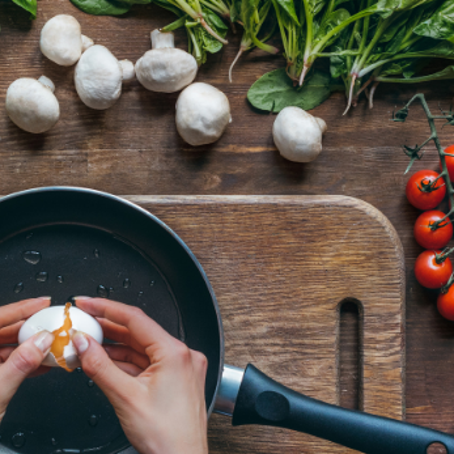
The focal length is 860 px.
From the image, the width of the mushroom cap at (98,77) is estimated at 0.051 m.
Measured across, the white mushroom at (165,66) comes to 0.047 m.
